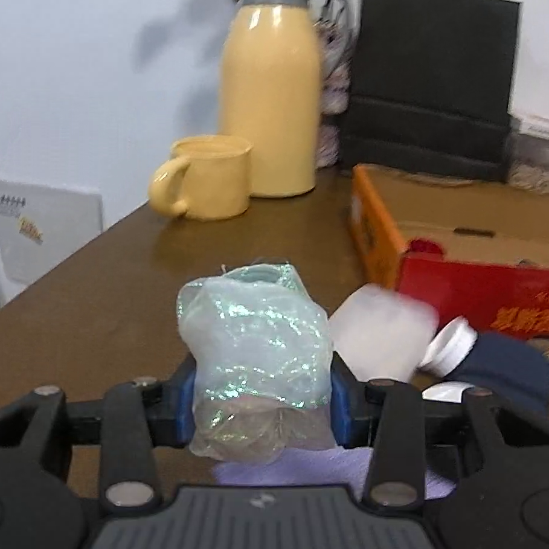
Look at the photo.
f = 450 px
Query: From this photo, how wide is the iridescent plastic bag seen at (257, 337)? In inches, please.
Result: about 1.6 inches
Query: Which of these is closer to the viewer: the iridescent plastic bag seen at (257, 337) or the yellow mug seen at (203, 182)?
Result: the iridescent plastic bag
Query: Give me the longest visible dimension of the iridescent plastic bag seen at (257, 337). In inches, please.
Result: about 2.5 inches
